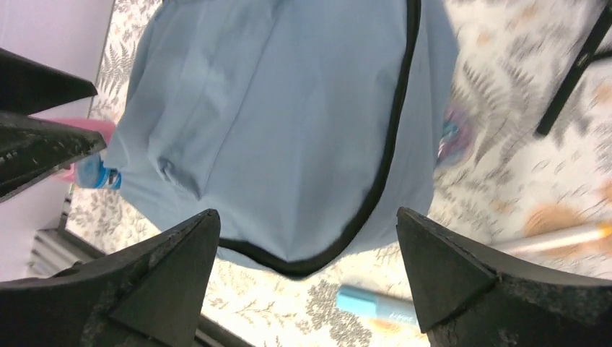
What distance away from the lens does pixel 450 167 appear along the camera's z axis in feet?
0.999

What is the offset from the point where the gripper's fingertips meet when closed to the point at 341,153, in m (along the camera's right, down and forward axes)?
(0.024, -0.035, 0.075)

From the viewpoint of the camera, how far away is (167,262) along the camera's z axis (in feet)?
0.314

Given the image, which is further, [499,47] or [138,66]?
[138,66]

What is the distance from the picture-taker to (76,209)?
0.592 m

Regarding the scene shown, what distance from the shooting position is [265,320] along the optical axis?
1.265 ft

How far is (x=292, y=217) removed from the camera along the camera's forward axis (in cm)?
23.6

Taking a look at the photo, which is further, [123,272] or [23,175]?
[23,175]

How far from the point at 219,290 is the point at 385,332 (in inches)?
8.84

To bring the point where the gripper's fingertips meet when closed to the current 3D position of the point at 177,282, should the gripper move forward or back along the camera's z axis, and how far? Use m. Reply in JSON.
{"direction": "back", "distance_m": 0.046}

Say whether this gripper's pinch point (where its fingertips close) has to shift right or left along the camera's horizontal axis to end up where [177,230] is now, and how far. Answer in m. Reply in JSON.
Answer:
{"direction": "left", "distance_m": 0.047}

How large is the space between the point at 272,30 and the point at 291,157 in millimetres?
115

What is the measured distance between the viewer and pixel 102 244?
545mm

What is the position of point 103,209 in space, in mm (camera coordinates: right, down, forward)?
(-367, 57, 553)

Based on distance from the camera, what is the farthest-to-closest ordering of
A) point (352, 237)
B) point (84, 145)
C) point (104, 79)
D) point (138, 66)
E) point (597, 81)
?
point (104, 79) > point (138, 66) > point (597, 81) > point (84, 145) > point (352, 237)

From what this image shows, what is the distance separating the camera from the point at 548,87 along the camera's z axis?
0.273 metres

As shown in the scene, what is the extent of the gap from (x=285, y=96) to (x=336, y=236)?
0.126 metres

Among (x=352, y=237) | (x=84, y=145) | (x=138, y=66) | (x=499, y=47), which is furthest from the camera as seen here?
(x=138, y=66)

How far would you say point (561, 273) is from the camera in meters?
0.073

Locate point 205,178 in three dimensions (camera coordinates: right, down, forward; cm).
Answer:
(-9.3, 0.2, 27.9)

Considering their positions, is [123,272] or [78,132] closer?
[123,272]

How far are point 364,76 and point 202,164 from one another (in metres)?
0.163

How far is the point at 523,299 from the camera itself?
0.061 meters

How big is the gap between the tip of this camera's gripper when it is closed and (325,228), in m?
0.061

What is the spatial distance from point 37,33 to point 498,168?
2.559ft

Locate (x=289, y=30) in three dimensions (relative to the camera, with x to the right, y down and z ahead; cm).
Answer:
(-1.6, -12.4, 26.2)

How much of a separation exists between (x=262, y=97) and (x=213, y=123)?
0.197ft
